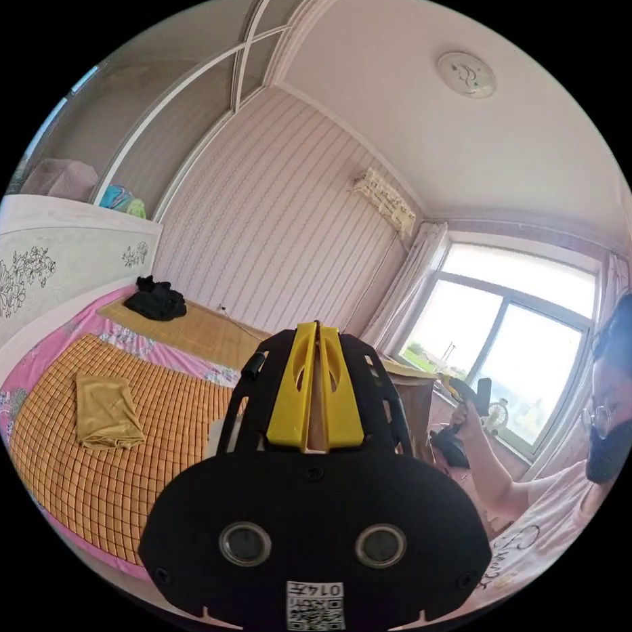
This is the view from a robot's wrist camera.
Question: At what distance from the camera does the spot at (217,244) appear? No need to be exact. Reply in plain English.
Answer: It's 162 cm away.

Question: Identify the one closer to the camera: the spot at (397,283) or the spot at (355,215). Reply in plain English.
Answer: That would be the spot at (355,215).

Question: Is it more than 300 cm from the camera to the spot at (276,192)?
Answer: nope

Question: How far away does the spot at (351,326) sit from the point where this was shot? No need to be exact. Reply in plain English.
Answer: Close to 244 cm.

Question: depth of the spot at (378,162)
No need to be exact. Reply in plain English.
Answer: The camera is 186 cm from the spot at (378,162).

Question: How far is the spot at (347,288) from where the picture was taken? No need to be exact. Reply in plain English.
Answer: 226 cm or so.

